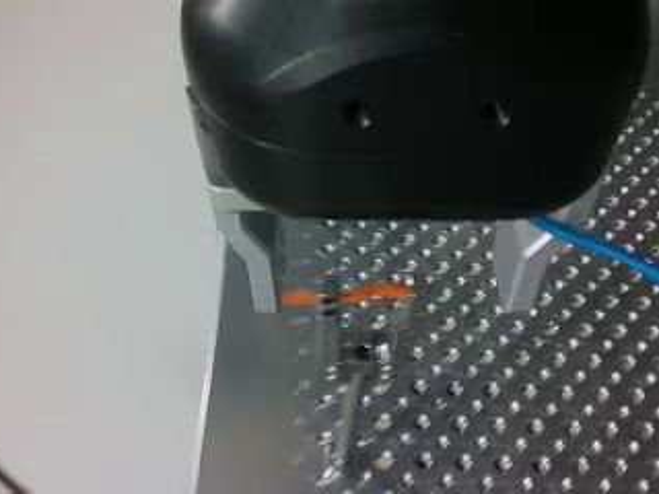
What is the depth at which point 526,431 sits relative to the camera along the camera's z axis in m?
0.324

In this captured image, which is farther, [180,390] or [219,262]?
[219,262]

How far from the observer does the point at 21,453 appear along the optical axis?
0.313 m

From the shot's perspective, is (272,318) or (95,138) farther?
(95,138)

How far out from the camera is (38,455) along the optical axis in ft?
1.025

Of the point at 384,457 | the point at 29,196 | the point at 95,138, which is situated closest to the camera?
the point at 384,457

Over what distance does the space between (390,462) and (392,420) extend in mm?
22

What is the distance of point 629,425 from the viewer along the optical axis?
32.8cm

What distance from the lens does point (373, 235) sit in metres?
0.394

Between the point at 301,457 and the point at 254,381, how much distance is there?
0.159 feet

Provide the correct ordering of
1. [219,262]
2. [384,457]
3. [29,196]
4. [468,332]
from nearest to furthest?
1. [384,457]
2. [468,332]
3. [219,262]
4. [29,196]

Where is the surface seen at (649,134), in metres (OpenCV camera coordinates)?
(0.236, -0.083, 0.459)

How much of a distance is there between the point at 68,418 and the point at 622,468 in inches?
11.24

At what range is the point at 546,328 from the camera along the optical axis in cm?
35.9

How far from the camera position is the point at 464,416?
32.6 centimetres

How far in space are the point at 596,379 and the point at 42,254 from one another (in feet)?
1.091

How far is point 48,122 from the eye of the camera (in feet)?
1.511

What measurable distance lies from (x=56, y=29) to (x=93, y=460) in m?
0.383

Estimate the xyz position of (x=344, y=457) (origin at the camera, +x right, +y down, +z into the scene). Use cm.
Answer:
(0.8, 10.3, 30.1)

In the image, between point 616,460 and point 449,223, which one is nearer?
point 616,460

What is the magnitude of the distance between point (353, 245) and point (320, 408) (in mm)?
108

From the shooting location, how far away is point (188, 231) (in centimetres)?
39.9

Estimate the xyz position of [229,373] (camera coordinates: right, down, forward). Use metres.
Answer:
(-0.054, 0.068, 0.337)
